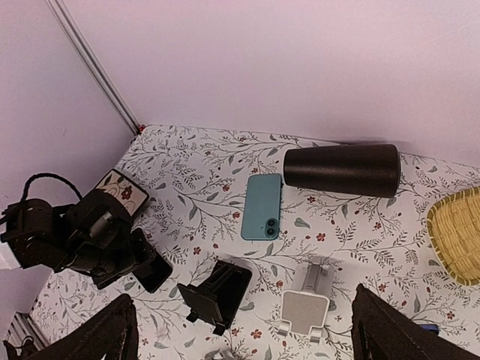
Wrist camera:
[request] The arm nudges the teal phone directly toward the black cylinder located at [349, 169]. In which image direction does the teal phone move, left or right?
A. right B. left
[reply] A. right
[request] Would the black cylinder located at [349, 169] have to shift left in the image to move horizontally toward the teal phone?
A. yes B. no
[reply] A. yes
